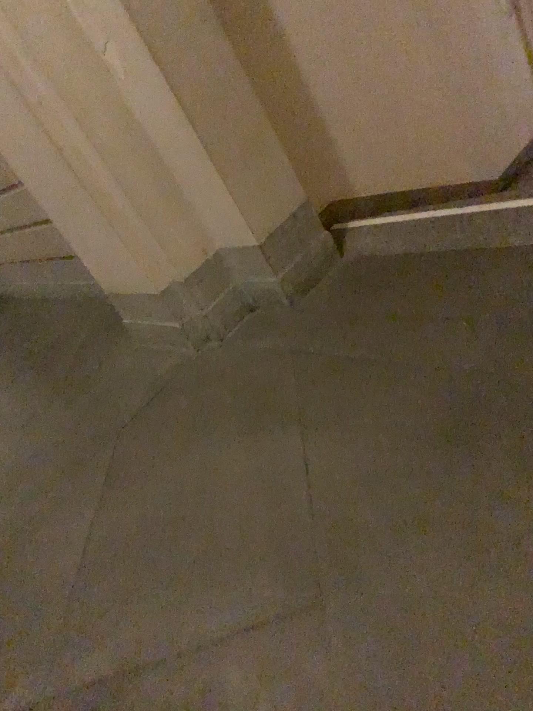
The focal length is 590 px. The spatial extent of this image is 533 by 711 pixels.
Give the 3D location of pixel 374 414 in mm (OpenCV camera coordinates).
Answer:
(337, 202, 1808)

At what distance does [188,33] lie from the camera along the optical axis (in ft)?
7.21

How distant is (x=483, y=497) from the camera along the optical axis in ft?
4.53

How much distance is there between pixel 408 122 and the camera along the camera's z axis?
3.60m

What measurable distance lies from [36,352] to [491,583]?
11.7 feet

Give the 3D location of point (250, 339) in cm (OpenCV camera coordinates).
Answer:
(-7, -4, 261)

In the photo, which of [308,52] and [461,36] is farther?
[461,36]

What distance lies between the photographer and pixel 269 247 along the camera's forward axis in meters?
2.56

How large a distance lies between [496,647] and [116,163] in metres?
2.11

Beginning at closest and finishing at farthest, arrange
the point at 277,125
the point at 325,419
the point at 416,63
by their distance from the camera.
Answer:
the point at 325,419, the point at 277,125, the point at 416,63

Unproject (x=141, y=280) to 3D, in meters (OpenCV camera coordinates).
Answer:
(-0.56, -0.31, 2.67)

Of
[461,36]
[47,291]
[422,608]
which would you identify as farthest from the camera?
[47,291]

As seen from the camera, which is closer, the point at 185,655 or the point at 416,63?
the point at 185,655

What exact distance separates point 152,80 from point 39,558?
1.79 metres

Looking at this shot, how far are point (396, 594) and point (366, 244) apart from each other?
1814mm

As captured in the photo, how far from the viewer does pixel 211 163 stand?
236cm

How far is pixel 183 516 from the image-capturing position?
6.12 ft

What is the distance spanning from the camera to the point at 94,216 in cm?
255

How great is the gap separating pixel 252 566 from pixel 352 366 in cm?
80

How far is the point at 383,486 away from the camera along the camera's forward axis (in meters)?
1.56

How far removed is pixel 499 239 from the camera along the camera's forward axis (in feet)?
7.61

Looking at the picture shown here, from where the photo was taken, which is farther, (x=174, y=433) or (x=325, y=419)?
(x=174, y=433)

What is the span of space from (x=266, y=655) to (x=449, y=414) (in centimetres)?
79
